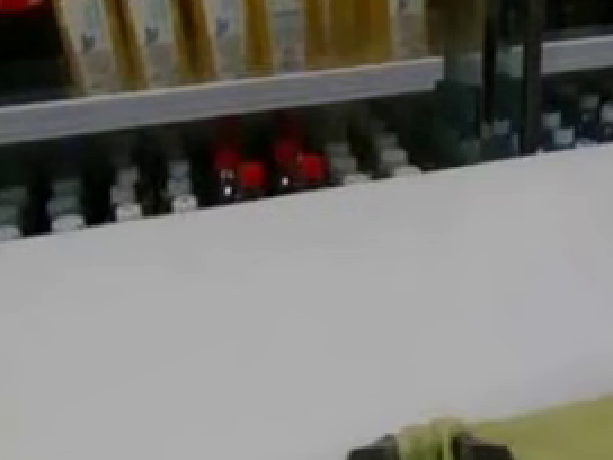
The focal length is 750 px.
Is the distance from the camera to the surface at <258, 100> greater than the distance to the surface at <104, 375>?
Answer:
yes
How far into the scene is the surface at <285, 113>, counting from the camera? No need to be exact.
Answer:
1.06 m
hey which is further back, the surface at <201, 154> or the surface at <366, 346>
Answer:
the surface at <201, 154>
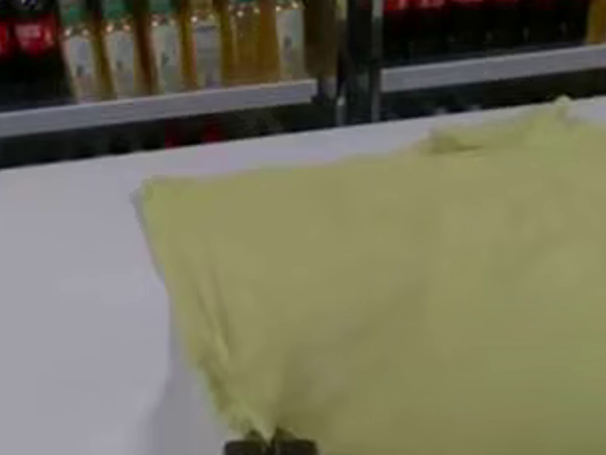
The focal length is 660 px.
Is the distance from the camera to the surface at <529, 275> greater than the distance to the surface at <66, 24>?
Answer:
no
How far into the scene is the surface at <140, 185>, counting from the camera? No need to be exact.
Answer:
0.58 m
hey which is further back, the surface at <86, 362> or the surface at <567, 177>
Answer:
the surface at <567, 177>
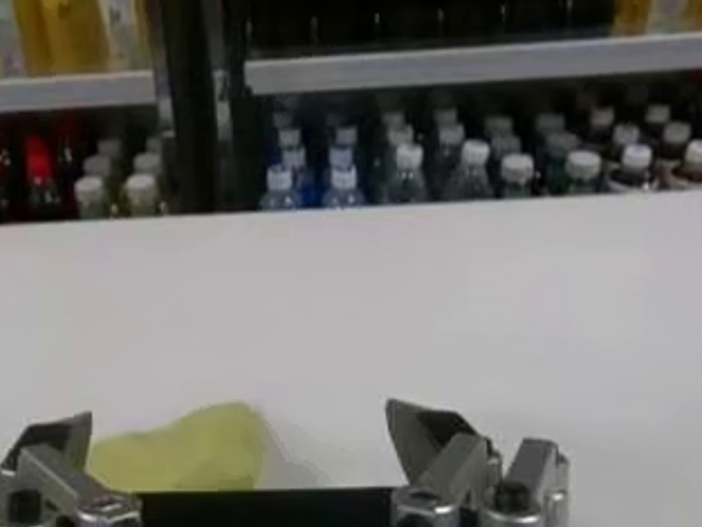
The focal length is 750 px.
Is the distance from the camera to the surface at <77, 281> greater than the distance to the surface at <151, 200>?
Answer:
no
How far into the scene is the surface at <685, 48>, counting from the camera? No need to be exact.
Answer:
0.90 m
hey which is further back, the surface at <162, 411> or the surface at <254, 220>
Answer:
the surface at <254, 220>
